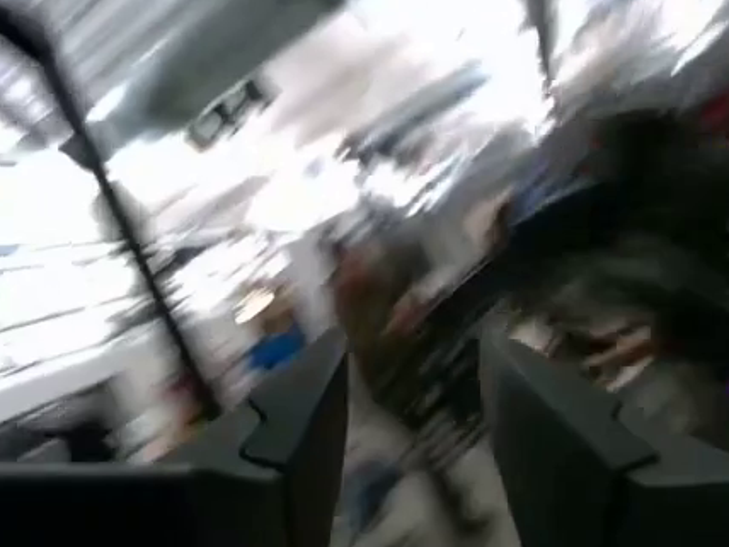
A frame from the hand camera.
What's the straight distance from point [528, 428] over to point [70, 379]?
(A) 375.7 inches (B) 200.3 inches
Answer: B
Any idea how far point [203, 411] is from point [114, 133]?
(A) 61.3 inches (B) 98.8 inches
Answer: B
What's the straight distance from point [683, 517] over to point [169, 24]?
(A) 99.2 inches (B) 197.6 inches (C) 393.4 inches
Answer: A
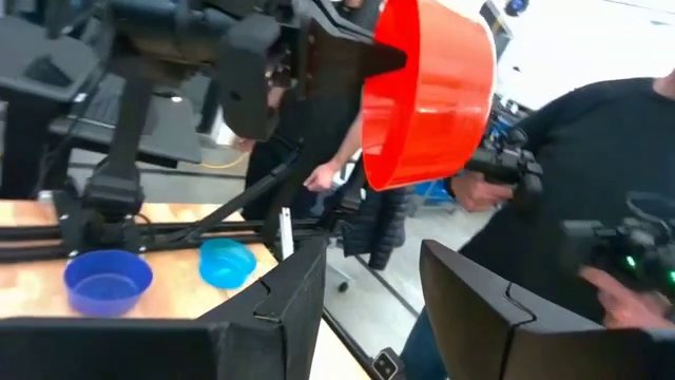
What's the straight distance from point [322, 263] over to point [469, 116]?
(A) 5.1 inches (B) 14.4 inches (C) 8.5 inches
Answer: A
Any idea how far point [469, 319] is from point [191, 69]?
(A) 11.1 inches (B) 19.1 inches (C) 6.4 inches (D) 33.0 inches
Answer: A
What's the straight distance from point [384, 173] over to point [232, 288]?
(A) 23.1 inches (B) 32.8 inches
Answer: A
